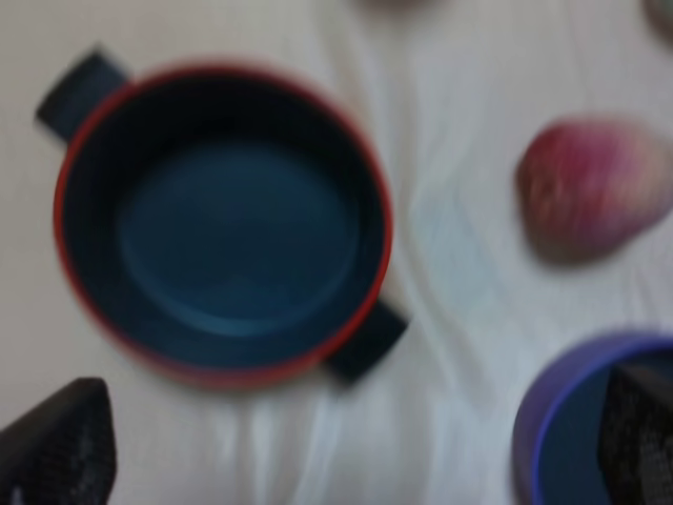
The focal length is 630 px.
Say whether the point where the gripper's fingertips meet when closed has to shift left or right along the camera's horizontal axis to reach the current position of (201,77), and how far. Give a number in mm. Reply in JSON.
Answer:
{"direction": "left", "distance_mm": 64}

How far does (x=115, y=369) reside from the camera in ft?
1.11

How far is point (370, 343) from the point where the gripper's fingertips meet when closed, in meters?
0.17

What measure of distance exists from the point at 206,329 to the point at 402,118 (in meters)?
0.15

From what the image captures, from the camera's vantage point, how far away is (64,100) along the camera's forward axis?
0.914 ft

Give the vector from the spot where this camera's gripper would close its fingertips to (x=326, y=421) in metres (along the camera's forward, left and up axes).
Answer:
(0.231, 0.009, -0.061)

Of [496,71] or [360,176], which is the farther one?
[496,71]

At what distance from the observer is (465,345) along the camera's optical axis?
35.2 cm

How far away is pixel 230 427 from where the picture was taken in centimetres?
34.6

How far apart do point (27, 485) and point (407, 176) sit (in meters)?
0.28

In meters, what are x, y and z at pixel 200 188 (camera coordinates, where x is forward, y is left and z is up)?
(0.331, 0.070, 0.035)

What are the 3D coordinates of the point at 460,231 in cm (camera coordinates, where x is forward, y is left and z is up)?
(34.4, -6.8, 1.3)

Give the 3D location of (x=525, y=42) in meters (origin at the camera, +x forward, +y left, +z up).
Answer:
(0.336, -0.101, 0.112)

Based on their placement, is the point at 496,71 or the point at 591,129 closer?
the point at 591,129

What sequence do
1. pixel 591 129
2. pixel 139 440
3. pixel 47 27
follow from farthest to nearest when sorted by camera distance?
pixel 139 440
pixel 47 27
pixel 591 129

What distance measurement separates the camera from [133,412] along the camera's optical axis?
341mm

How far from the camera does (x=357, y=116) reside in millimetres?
334

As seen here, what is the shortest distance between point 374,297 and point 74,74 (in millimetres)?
162

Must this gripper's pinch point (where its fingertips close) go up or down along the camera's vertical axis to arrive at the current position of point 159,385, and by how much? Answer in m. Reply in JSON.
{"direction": "down", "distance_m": 0.039}

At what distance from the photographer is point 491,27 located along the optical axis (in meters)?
0.33

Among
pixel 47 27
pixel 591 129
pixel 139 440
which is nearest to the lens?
pixel 591 129

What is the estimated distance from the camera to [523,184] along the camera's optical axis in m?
0.34

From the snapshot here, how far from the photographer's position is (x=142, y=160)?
321 millimetres

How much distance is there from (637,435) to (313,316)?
0.25m

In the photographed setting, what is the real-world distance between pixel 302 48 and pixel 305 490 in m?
0.24

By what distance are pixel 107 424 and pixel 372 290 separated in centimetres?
17.7

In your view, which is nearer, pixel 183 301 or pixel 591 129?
pixel 591 129
